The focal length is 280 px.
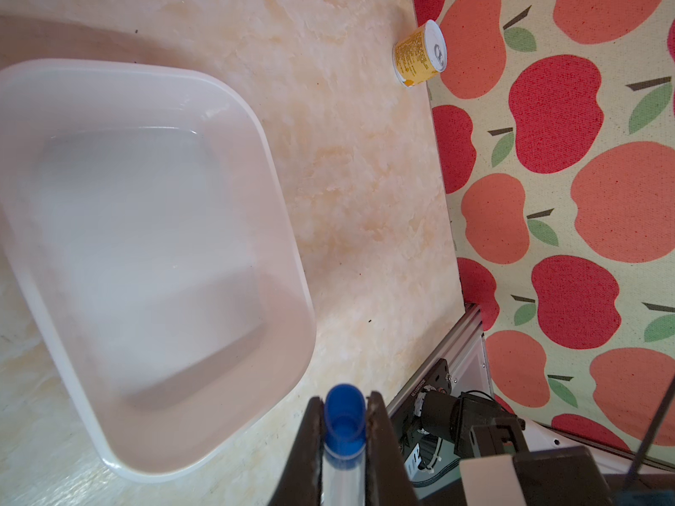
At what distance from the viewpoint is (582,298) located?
55.7cm

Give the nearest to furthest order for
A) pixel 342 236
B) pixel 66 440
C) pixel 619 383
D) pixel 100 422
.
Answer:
1. pixel 100 422
2. pixel 66 440
3. pixel 342 236
4. pixel 619 383

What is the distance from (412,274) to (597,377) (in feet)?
1.464

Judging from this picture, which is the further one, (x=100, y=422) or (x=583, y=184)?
(x=583, y=184)

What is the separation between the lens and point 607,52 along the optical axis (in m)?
0.447

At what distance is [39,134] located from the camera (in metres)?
0.185

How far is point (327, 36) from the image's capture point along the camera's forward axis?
38.1 cm

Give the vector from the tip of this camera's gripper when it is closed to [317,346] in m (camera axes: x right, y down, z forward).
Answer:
(-0.024, 0.058, 0.252)

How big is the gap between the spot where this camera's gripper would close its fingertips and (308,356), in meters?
0.164

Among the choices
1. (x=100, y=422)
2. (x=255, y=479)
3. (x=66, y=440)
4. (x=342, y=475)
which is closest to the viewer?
(x=342, y=475)

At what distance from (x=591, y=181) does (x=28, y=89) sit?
707mm

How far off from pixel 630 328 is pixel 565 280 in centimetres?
12.0

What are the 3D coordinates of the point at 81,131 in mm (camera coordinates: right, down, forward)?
(-184, -82, 200)

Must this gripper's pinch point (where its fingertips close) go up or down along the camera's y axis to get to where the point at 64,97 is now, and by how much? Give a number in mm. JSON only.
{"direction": "up", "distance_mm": 136}

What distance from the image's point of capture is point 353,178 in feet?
1.329

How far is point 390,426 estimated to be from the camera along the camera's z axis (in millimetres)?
81

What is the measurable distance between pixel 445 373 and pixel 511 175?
1.308 feet

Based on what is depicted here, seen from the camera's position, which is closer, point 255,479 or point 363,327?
point 255,479

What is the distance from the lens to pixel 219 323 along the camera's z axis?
26.5cm

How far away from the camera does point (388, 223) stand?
45.9cm

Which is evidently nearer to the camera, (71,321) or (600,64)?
(71,321)

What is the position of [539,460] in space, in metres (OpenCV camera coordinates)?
(0.070, 0.067, 0.100)

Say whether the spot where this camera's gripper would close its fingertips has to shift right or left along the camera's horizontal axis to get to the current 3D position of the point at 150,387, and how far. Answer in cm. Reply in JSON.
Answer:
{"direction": "left", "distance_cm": 14.8}

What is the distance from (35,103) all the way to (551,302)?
0.777m

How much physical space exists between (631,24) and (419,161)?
346 millimetres

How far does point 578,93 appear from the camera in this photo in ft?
1.579

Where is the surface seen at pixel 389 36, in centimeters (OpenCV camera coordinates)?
(8.9, -35.1, 48.3)
